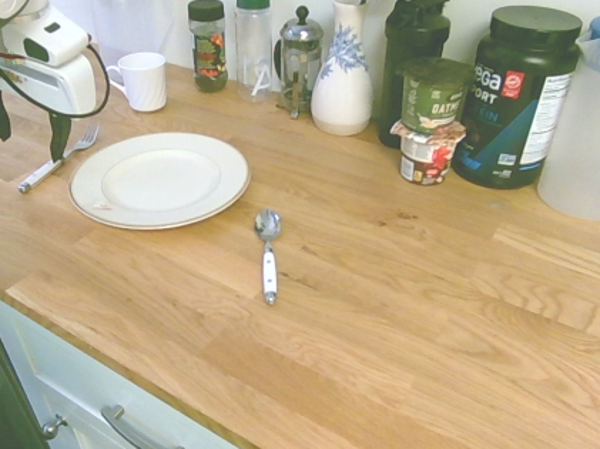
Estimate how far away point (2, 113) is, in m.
0.772
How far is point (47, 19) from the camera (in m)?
0.652
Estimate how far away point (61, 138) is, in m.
0.762
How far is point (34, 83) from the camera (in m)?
0.692
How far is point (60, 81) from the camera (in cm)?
67.3
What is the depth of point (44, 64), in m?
0.654
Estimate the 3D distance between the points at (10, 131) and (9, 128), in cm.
0.6
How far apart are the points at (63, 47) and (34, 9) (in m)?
0.052
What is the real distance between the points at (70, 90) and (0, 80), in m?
0.113
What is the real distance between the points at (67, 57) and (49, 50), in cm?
2.3
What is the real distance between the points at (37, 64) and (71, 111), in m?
0.067
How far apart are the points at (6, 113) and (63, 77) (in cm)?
17.4
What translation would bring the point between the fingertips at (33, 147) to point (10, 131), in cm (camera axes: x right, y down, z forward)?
-3.4, -2.3, 0.3
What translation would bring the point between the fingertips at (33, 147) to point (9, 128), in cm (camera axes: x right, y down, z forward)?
-3.4, -2.6, -0.2
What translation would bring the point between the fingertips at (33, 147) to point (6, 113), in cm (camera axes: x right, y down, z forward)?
-2.9, -4.4, -2.1
